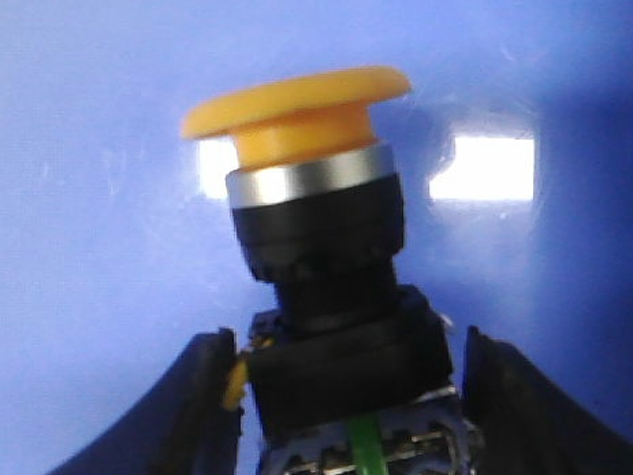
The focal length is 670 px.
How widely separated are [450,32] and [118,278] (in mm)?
102

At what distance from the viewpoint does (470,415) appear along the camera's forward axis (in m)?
0.123

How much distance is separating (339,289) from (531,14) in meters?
0.088

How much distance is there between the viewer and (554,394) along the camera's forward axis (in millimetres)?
97

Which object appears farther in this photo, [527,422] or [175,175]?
[175,175]

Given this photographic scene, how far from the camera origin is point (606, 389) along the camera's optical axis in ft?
0.520

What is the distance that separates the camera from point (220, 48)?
0.165m

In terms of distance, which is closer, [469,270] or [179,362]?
[179,362]

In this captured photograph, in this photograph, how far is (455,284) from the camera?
162mm

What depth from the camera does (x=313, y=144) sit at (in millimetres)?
108

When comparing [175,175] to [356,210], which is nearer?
[356,210]

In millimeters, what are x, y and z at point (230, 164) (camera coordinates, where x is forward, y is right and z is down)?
(167, -21, -18)

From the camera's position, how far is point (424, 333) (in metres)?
0.111

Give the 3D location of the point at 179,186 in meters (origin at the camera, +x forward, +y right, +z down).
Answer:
(0.170, -0.034, -0.013)

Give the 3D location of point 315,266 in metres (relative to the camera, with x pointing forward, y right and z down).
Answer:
(0.108, 0.000, 0.005)

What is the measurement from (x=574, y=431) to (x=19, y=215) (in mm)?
143

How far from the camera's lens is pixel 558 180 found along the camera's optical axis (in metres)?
0.157

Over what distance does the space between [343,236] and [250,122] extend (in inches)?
0.91

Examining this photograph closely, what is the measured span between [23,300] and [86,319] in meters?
0.017

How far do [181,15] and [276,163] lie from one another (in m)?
0.076

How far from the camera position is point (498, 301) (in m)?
0.161
